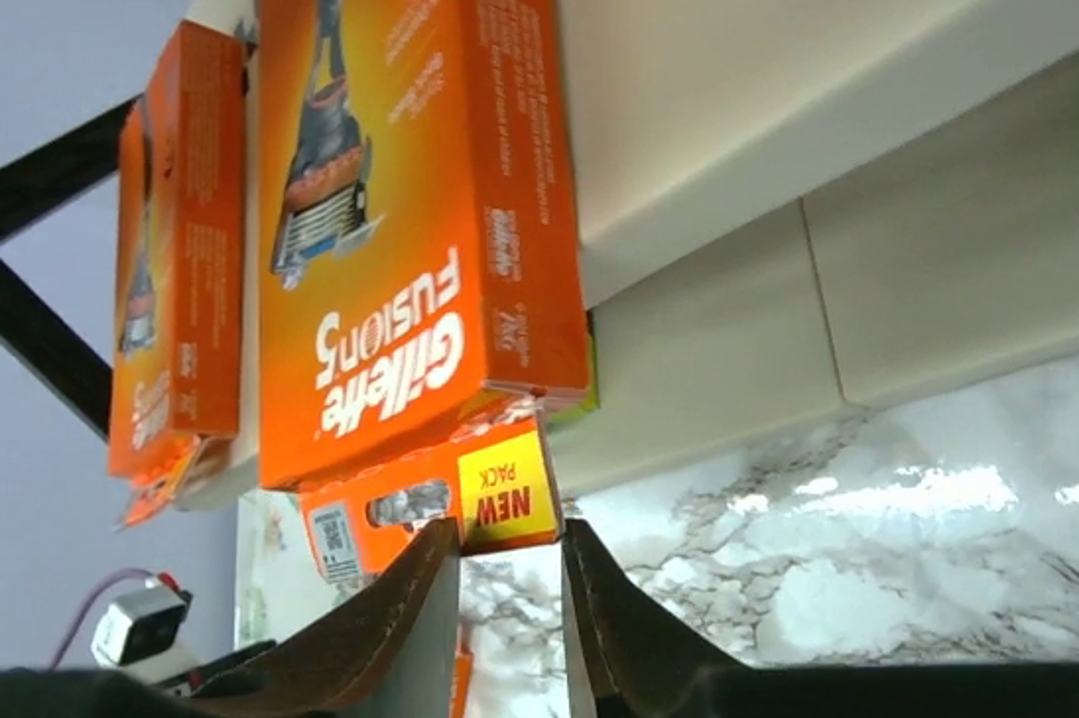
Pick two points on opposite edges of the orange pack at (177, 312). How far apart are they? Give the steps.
Actual size ≈ 19.4 cm
Opposite edges: (171, 498), (187, 22)
Size in pixels = √((187 − 171)² + (498 − 22)²) = 476 px
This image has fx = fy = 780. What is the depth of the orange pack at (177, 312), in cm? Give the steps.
Distance from the camera = focal length × actual size ÷ size in pixels = 780 × 19.4 ÷ 476 = 31.8 cm
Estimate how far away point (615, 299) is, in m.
0.431
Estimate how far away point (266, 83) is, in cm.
21.5
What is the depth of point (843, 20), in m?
0.107
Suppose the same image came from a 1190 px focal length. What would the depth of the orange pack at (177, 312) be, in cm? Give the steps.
Distance from the camera = focal length × actual size ÷ size in pixels = 1190 × 19.4 ÷ 476 = 48.5 cm
